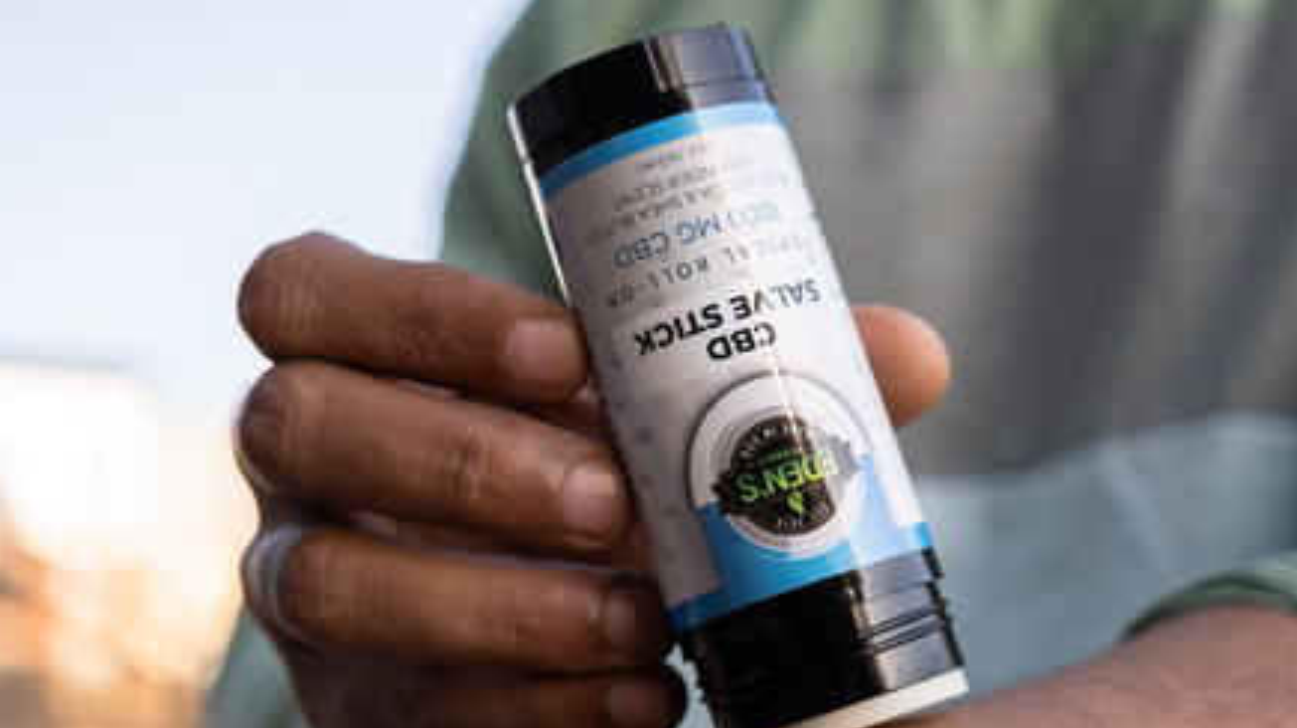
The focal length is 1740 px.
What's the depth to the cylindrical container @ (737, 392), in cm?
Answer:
approx. 25.3cm
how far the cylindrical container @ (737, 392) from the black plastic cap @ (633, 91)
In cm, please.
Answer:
approx. 4.7cm
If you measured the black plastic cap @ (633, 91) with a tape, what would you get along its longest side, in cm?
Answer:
approx. 3.8cm
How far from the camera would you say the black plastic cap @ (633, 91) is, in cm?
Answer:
approx. 25.7cm
